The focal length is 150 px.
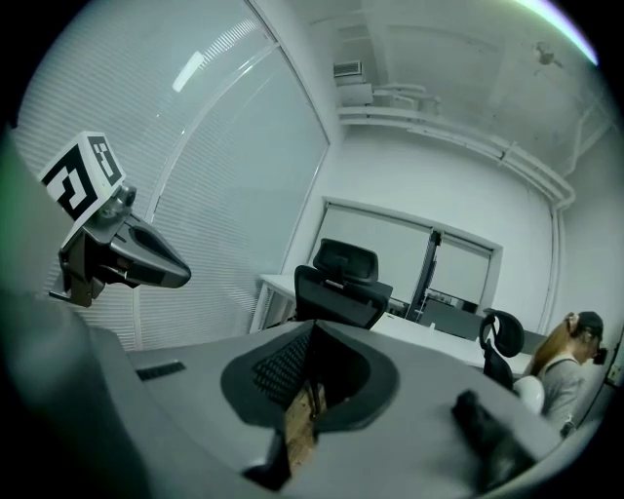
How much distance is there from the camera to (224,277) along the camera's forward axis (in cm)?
96.0

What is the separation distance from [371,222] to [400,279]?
0.735m

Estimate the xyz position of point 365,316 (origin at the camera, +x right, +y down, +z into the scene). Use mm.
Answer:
(263, 344, 687)

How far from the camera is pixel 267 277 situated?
1229 mm

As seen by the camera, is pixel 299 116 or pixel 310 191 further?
pixel 310 191

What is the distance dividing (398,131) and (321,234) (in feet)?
6.175

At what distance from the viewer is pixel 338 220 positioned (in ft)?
6.117

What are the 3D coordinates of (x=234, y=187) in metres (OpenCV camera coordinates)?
(-0.497, -0.386, 0.828)

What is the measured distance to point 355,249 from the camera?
65.6 cm

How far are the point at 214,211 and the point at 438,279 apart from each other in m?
2.154

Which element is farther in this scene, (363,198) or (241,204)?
(363,198)

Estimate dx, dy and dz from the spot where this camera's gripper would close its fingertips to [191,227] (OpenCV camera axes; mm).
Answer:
(-657, -168, 561)

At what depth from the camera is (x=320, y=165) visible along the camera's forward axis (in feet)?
5.148

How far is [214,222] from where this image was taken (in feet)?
2.594

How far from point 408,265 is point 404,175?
1056 mm

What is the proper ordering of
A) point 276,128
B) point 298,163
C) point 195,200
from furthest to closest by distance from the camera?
point 298,163, point 276,128, point 195,200

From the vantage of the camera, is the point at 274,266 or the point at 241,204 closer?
the point at 241,204

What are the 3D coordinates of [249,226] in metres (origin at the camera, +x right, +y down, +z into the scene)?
(-0.475, -0.164, 1.034)

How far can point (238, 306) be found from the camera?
114.8 cm

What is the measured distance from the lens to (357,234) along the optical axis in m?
1.745

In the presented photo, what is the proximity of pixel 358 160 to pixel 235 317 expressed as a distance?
2.267 metres

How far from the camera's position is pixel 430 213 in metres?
1.322

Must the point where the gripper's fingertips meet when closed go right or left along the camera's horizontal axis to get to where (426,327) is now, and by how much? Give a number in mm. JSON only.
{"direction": "right", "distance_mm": 1078}

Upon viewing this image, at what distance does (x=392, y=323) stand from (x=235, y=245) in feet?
4.448

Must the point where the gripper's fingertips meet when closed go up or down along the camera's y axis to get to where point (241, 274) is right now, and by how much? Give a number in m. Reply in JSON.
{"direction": "down", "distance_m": 0.152}

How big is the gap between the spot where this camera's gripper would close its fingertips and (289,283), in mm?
1248

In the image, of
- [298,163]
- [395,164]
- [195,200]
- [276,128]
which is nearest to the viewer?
[195,200]
